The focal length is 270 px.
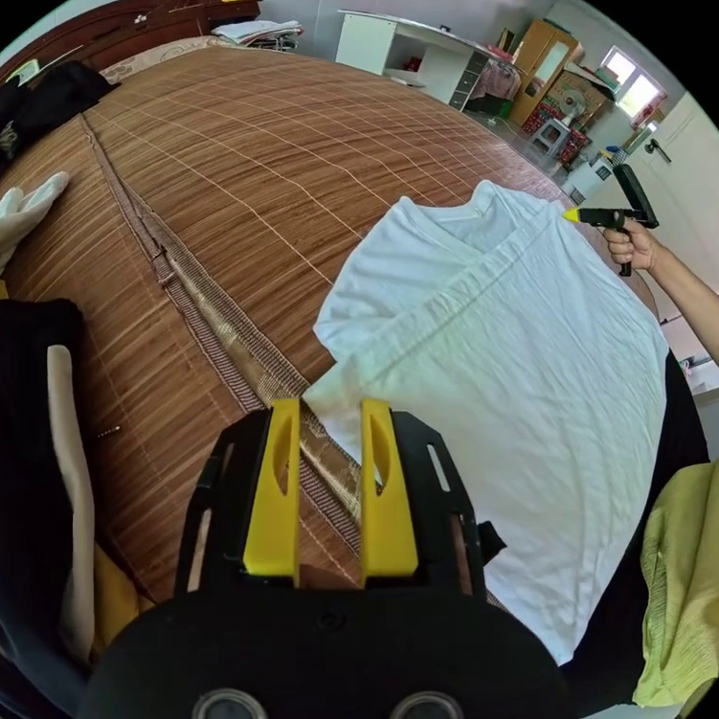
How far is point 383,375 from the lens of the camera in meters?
0.236

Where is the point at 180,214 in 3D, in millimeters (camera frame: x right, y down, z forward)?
(-216, -194, 273)

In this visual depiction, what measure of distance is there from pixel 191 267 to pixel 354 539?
1.023 feet

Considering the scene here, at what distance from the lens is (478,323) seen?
29.5 cm

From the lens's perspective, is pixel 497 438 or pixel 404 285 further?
pixel 404 285

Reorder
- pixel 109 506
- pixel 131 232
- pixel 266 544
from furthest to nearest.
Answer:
pixel 131 232, pixel 109 506, pixel 266 544

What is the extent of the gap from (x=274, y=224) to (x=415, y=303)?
186 mm

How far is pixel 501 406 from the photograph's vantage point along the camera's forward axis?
25.8 cm

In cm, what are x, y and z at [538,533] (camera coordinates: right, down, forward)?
(18.5, 16.0, 19.7)

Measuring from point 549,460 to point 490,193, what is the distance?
461 millimetres

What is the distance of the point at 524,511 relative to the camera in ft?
0.686

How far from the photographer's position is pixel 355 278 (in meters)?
0.270

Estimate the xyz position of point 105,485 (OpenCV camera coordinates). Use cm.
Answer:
(-22.9, 10.4, 15.5)

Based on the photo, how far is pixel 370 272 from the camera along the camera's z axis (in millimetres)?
281

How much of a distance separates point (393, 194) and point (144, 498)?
18.64 inches

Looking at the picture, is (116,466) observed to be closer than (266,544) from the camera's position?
No

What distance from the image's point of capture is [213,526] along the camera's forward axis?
0.188 ft

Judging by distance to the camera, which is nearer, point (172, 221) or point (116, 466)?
point (116, 466)

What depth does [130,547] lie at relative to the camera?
14.1 cm

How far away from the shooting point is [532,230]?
432 millimetres

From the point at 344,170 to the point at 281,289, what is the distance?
247mm

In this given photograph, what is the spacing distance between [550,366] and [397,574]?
0.351 meters

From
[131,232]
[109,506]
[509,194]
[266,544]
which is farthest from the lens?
[509,194]
